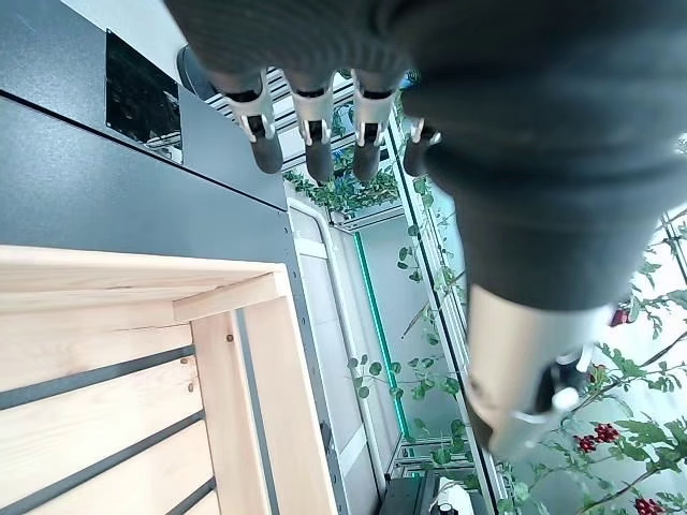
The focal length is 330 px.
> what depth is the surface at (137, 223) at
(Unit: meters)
About 0.38 meters
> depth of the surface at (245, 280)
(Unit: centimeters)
About 34 centimeters
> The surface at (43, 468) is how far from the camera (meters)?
About 0.22 meters
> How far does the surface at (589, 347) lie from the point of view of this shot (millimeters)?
About 68 millimeters
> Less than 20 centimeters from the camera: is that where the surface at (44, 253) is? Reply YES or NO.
YES
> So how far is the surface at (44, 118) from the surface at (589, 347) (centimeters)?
About 44 centimeters
